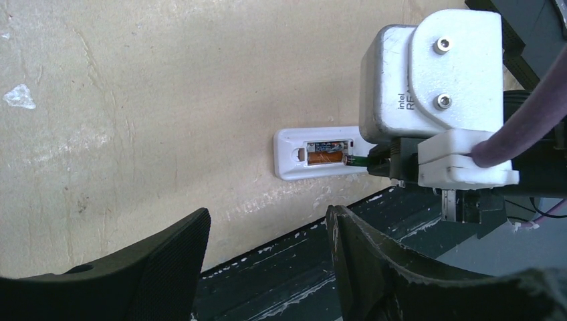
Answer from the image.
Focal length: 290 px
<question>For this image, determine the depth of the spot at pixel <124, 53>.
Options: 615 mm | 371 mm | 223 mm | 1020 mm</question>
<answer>223 mm</answer>
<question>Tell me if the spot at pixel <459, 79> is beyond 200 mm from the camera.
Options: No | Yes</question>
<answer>No</answer>
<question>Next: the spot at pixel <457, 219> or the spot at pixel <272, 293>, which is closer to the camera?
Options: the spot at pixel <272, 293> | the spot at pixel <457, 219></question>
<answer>the spot at pixel <457, 219></answer>
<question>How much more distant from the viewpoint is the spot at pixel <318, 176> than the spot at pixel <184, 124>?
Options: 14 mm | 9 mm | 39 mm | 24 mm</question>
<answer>39 mm</answer>
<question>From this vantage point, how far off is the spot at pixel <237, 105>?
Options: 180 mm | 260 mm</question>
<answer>260 mm</answer>
